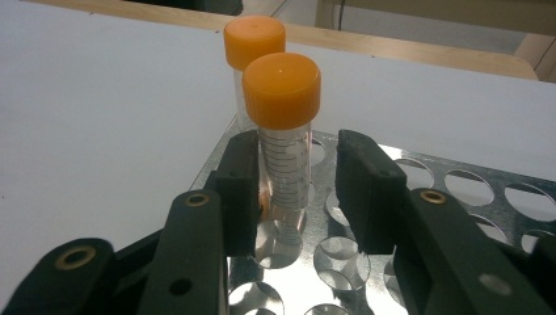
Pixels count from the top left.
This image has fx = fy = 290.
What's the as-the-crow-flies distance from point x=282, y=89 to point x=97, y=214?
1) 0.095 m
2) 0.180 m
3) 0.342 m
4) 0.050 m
2
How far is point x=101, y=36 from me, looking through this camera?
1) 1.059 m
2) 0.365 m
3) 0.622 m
2
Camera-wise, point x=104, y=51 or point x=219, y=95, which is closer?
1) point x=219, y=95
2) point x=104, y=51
1
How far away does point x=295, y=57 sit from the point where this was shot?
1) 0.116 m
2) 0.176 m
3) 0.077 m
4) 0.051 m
3
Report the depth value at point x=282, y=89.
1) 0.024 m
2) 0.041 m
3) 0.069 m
3
